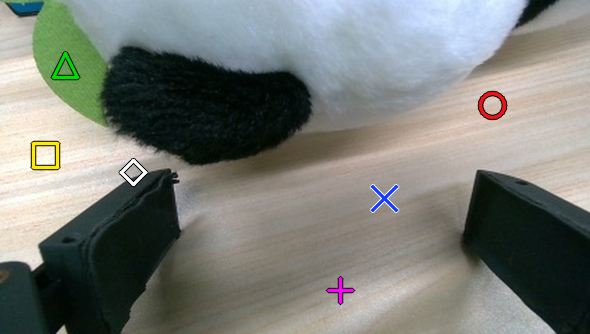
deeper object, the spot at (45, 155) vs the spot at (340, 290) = The spot at (45, 155).
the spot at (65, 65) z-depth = 3.3 inches.
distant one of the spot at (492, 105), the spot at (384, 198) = The spot at (492, 105).
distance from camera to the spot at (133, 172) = 4.3 inches.
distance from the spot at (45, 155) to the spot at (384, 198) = 4.9 inches.
